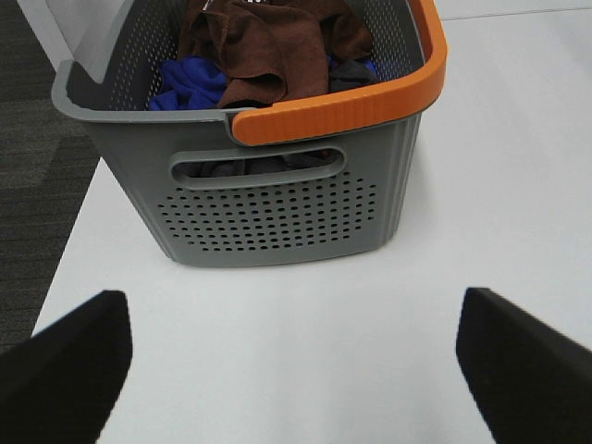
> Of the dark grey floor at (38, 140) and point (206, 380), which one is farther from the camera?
The dark grey floor at (38, 140)
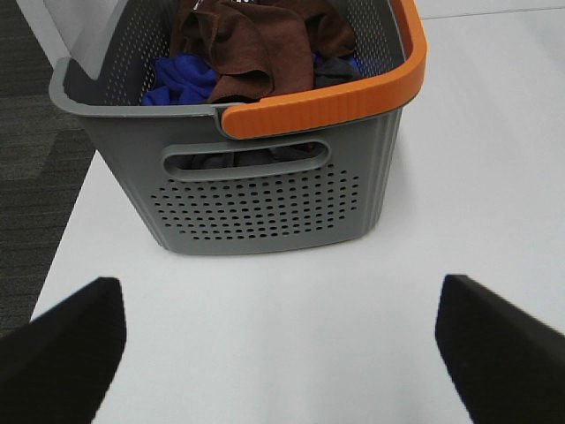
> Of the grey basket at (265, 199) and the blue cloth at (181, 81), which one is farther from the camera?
The blue cloth
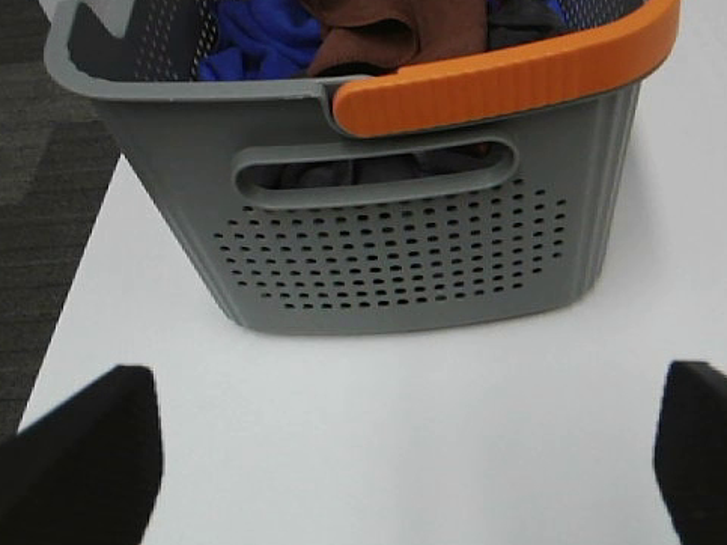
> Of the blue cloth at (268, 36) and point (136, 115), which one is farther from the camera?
The blue cloth at (268, 36)
